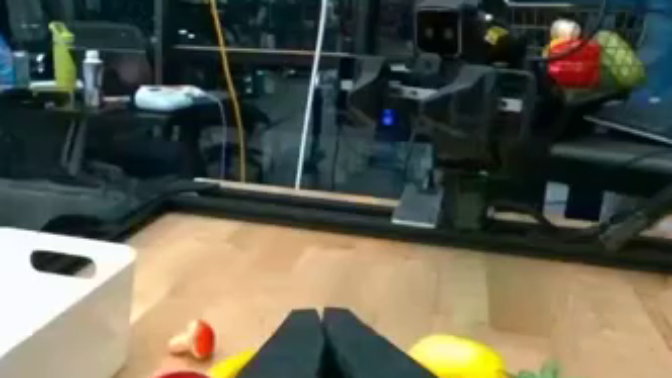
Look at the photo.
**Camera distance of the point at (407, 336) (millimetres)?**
approx. 539 mm

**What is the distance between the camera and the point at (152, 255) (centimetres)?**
approx. 67 cm

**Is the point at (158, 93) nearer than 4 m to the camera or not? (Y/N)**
Y

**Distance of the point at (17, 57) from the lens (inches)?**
approx. 83 in

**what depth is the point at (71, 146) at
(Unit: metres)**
approx. 2.91 m

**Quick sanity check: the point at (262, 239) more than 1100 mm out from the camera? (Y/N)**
N

